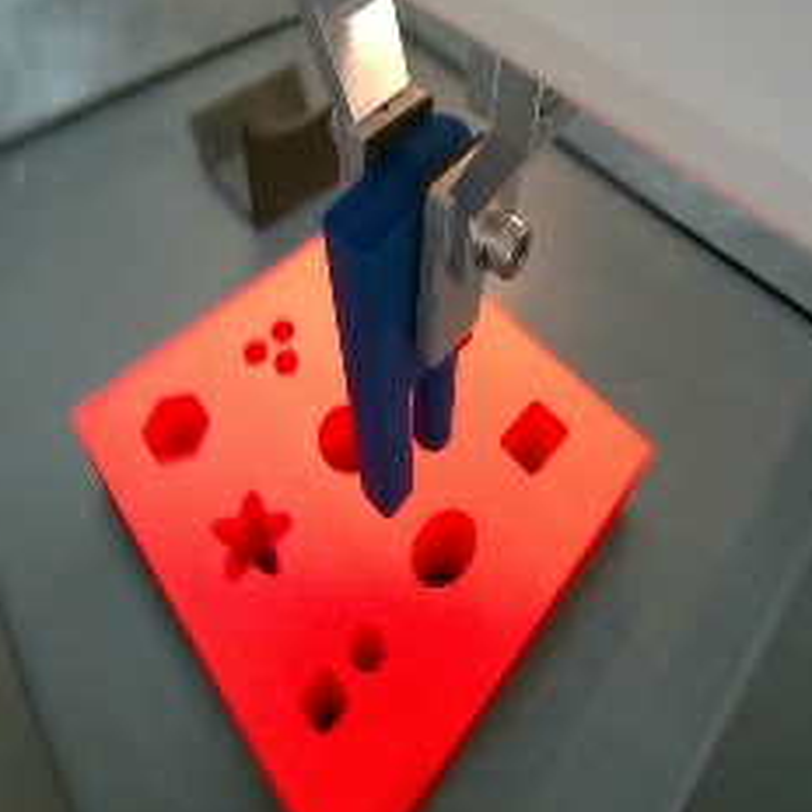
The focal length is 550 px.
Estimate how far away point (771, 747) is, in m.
0.241
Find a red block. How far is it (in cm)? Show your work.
Location: (190, 484)
Edges: (198, 653), (575, 379)
Apparent size = √((575 − 198)² + (653 − 379)²) = 466 px
True size ≈ 23.1 cm
Distance = focal length × true size ÷ apparent size = 550 × 23.1 ÷ 466 = 27.3 cm
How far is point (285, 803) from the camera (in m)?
0.215
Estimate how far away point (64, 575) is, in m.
0.307
